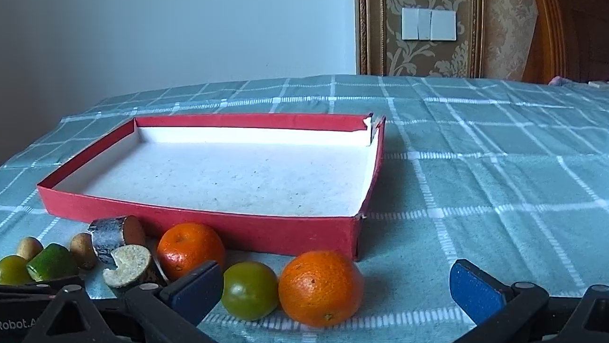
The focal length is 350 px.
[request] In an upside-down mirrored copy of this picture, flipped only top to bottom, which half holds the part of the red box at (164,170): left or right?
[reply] left
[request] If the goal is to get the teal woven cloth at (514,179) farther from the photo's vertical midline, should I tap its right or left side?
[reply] left
